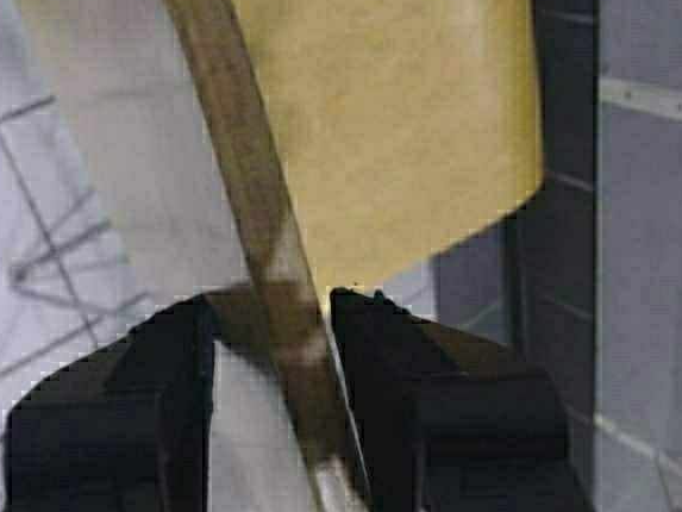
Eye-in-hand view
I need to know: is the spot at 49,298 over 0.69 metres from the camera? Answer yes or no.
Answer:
yes
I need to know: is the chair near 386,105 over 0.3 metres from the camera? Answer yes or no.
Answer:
yes
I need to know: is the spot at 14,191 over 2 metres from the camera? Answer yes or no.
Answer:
no
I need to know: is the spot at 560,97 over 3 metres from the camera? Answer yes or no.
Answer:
no
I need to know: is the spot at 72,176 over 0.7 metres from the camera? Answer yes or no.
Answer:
yes
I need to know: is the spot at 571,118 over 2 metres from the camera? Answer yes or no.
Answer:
no
